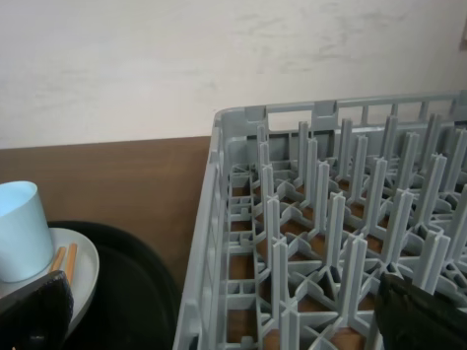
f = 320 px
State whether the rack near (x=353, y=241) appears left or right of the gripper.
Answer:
Right
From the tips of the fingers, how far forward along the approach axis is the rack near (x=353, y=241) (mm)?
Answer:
100 millimetres
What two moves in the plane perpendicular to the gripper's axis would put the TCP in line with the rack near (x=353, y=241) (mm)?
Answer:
85 millimetres to the right, 57 millimetres down
